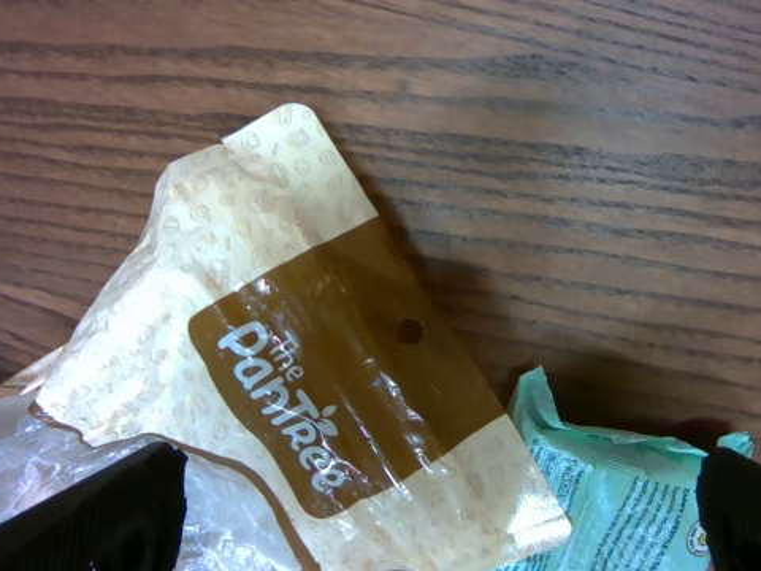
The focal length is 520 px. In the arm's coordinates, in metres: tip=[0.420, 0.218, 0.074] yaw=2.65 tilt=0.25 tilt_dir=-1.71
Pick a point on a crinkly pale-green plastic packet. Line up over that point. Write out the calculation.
Crinkly pale-green plastic packet: at (620, 475)
Going straight down, the gripper lands at: (469, 367)
Offset right in the image ≈ 0.044 m
Offset up in the image ≈ -0.029 m
Image right, in the arm's axes = (cos(yaw), sin(yaw)) = (cos(2.65), sin(2.65)) = (-0.882, 0.472)
Image up, in the arm's axes = (-sin(yaw), cos(yaw)) = (-0.472, -0.882)
Move = offset right × image right + offset up × image up = 0.044 × (-0.882, 0.472) + (-0.029) × (-0.472, -0.882) = (-0.025, 0.046) m
Target = tip + move = (0.420, 0.218) + (-0.025, 0.046) = (0.395, 0.264) m
Length of the move = √((-0.025)² + 0.046²) = 0.052 m
Lined up to begin with (within 0.02 m)? 0.052 ≥ 0.02, so no
